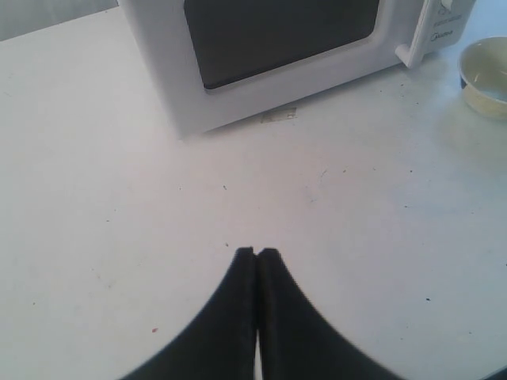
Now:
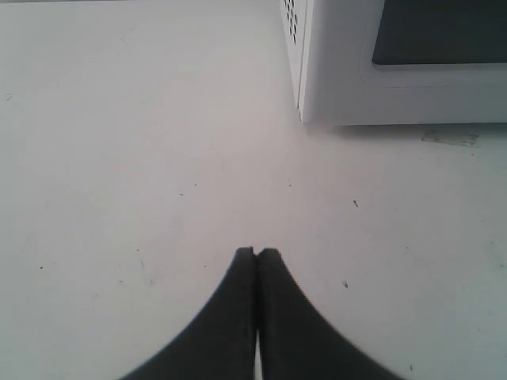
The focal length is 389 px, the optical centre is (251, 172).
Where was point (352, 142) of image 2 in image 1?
[216, 138]
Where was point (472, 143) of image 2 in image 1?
[293, 115]
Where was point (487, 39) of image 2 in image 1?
[271, 61]
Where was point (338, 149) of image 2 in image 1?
[207, 148]
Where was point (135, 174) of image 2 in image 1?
[70, 216]
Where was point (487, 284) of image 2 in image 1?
[302, 217]
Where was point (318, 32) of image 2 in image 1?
[160, 91]
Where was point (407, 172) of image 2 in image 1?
[254, 153]
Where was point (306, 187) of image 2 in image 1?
[191, 186]
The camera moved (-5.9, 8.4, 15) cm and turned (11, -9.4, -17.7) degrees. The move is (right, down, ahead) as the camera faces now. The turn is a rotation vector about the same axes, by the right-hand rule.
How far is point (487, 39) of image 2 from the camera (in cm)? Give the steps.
Same point in image 1: (271, 61)
Lens distortion: small
Without the rotation = (271, 61) rotated by (-11, 9.4, 17.7) degrees = (355, 156)
Parallax in x = 355 - 487 = -132 px
Pixels from centre = 355 - 251 = 104 px
Depth = (focal length · move right - pixels from centre · move ahead) / parallax = (389 · (-5.9) - 104 · 15) / (-132) = (-2295.1 - 1560) / (-132) = -3855.1 / (-132) = 29.2 cm
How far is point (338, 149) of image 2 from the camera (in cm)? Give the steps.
Same point in image 1: (207, 148)
Lens distortion: small
Without the rotation = (207, 148) rotated by (-11, 9.4, 17.7) degrees = (268, 219)
Parallax in x = 268 - 338 = -70 px
Pixels from centre = 268 - 251 = 17 px
Depth = (focal length · move right - pixels from centre · move ahead) / parallax = (389 · (-5.9) - 17 · 15) / (-70) = (-2295.1 - 255) / (-70) = -2550.1 / (-70) = 36.4 cm
